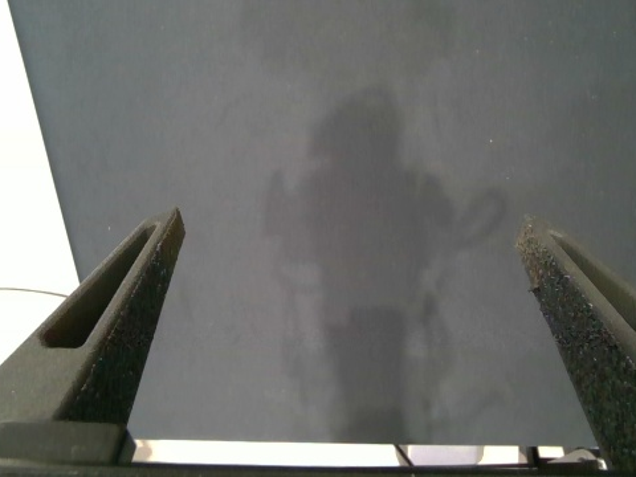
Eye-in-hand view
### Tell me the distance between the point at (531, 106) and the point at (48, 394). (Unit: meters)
Somewhere around 0.304 meters.

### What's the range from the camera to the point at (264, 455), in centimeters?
Its depth is about 38.0 centimeters.

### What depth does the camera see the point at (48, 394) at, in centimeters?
6.6 centimeters, roughly.

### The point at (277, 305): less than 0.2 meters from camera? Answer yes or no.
No.

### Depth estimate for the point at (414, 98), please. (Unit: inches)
Approximately 11.3 inches.

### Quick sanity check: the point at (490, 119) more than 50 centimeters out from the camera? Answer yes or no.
No.

